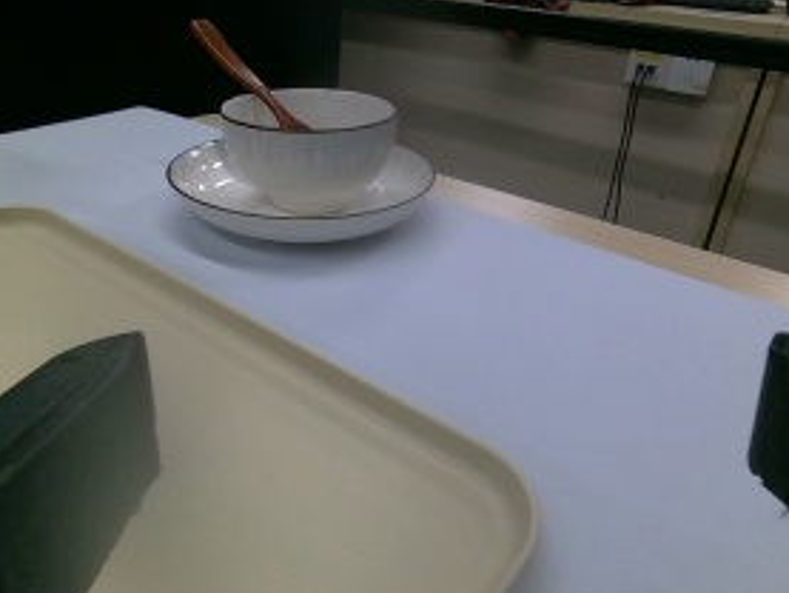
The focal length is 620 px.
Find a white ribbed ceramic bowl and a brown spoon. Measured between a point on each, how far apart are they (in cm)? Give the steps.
White ribbed ceramic bowl: at (311, 169), depth ≈ 37.4 cm
Brown spoon: at (263, 92), depth ≈ 43.3 cm
Offset across the image ≈ 8.0 cm
Depth offset = 43.3 - 37.4 = 5.9 cm
Straight-line distance = √(offset across the image² + depth offset²) = √(8.0² + 5.9²) = 9.9 cm
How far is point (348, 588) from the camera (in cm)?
19.0
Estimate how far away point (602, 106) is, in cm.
141.6
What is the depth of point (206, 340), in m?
0.294
